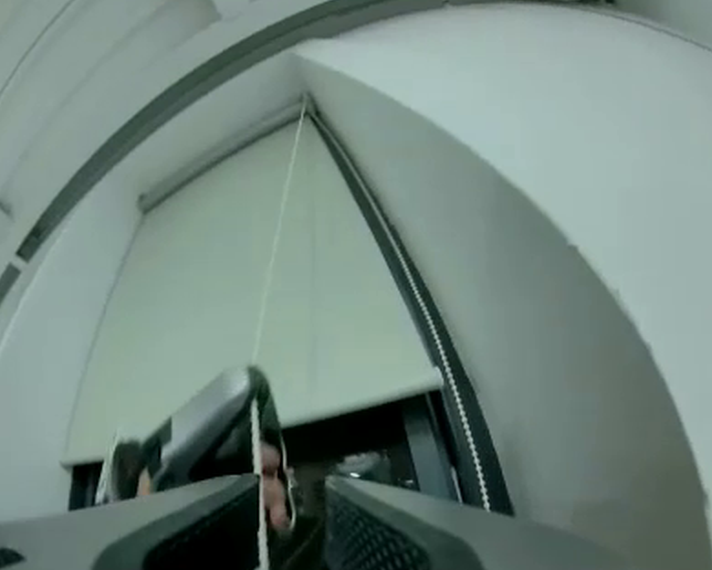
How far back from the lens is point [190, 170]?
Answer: 886 millimeters.
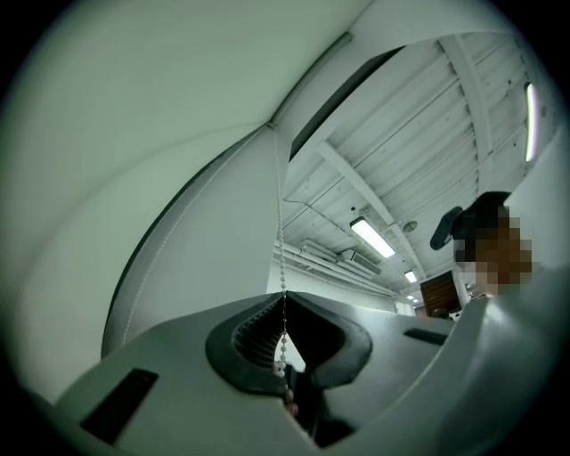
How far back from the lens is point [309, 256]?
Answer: 2137 millimeters.
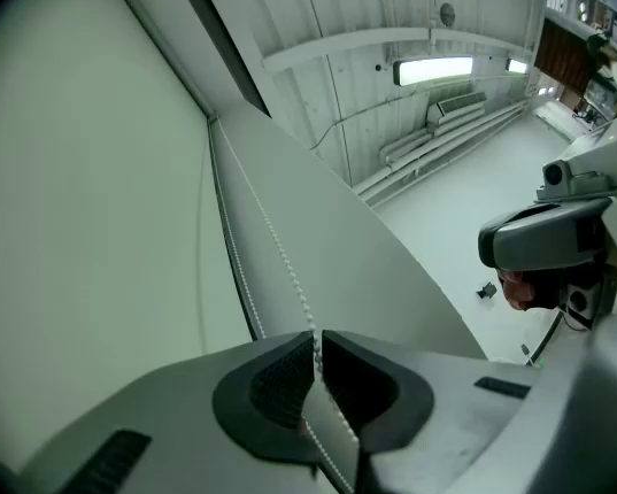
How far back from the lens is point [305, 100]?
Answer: 1128 millimeters.
